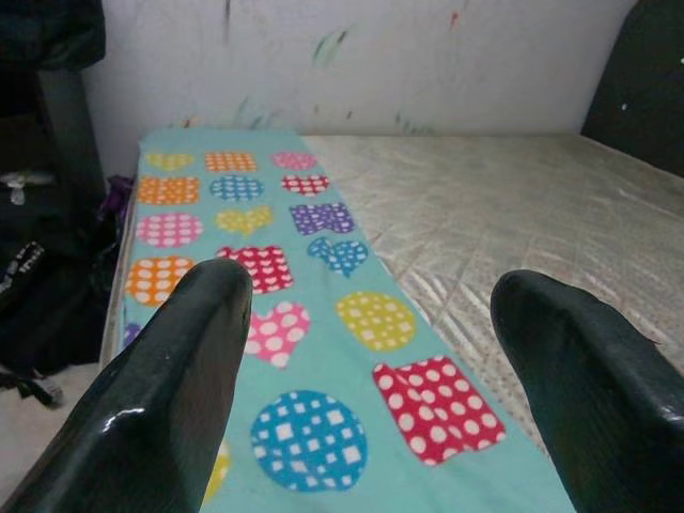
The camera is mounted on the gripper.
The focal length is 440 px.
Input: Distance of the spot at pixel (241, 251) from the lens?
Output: Its depth is about 0.817 m.
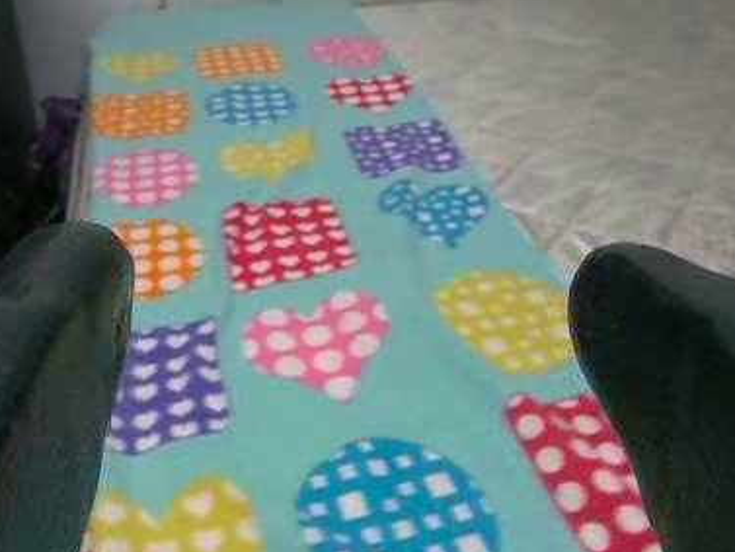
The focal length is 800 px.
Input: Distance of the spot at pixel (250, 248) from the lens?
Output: Its depth is about 0.798 m.
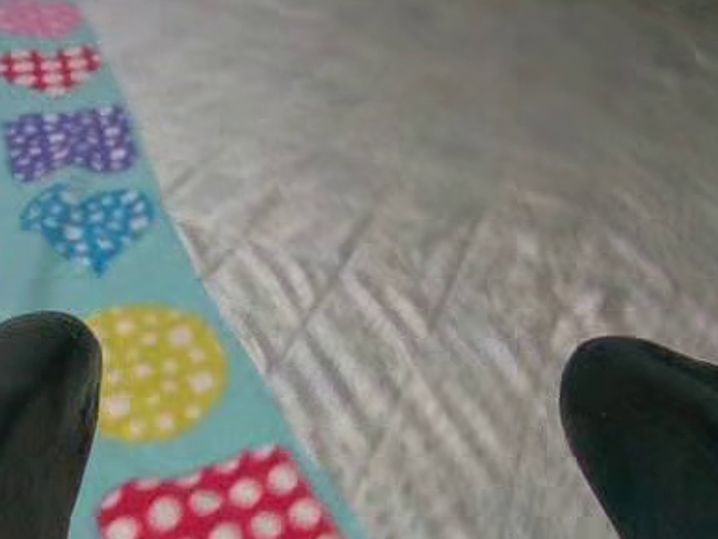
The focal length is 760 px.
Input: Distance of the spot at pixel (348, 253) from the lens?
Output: Its depth is about 0.704 m.
